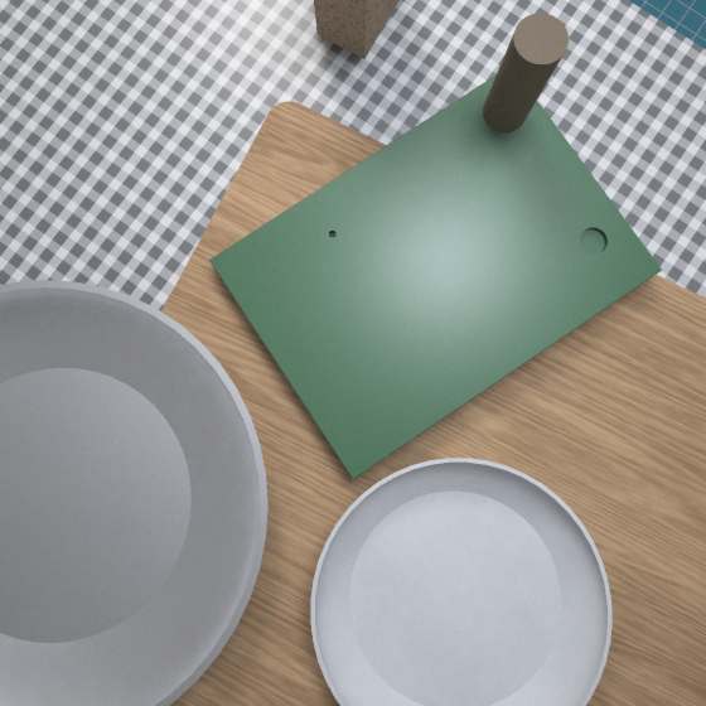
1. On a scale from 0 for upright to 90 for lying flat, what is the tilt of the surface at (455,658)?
90°
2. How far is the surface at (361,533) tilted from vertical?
60°
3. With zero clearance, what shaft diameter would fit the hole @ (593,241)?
0.6in
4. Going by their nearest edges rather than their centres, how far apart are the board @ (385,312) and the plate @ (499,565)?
0.4in
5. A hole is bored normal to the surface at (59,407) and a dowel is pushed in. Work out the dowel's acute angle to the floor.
90°
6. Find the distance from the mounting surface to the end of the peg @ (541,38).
2.7in
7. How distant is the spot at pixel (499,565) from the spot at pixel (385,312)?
6.3in
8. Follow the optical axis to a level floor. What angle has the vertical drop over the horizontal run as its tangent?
84°
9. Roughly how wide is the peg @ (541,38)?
1.0in
